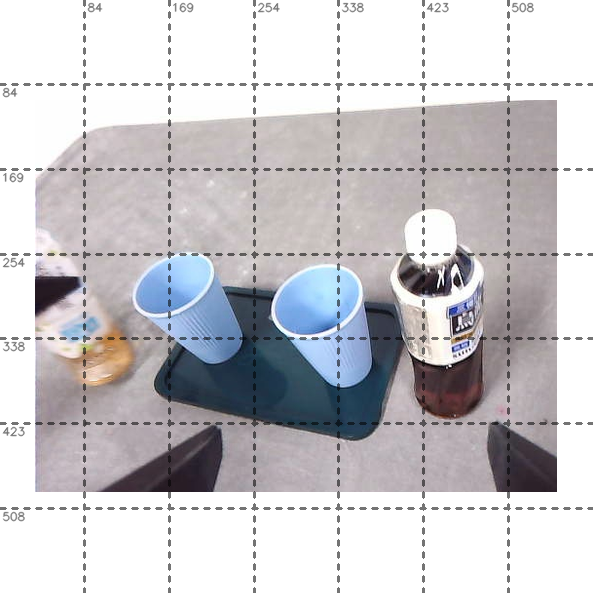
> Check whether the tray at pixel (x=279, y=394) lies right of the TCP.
No
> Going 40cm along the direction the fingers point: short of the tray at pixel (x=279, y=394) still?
No
